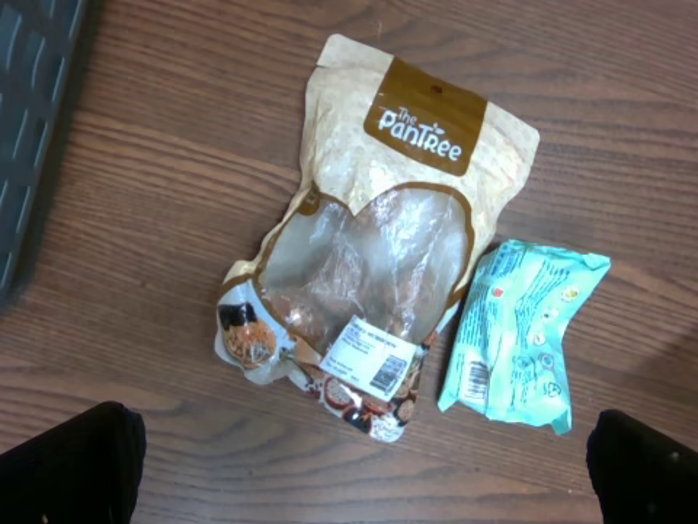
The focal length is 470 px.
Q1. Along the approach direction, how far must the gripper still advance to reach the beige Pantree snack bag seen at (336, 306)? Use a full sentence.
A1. Along the tool axis, the beige Pantree snack bag seen at (336, 306) sits beyond the tool tip by 16.6 cm.

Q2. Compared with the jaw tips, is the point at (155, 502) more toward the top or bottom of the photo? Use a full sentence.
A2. The point at (155, 502) is closer to the bottom edge than the jaw tips.

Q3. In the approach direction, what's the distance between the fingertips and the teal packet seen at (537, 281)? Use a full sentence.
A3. Looking down the gripper's axis, the fingertips are behind the teal packet seen at (537, 281) by 18.1 cm.

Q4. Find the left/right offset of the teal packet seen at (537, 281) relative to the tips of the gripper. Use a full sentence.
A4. To be in line with the teal packet seen at (537, 281), the fingertips should slide 10.6 cm to the right.

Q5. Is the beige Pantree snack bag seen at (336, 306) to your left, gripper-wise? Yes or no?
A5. yes

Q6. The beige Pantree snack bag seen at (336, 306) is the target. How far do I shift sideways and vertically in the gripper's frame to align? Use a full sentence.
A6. The in-plane displacement from the gripper axis to the beige Pantree snack bag seen at (336, 306) amounts to 1.4 cm to the left and 7.2 cm down.

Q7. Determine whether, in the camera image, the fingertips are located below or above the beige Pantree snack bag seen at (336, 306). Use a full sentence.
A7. The fingertips appear below the beige Pantree snack bag seen at (336, 306) in the camera image.

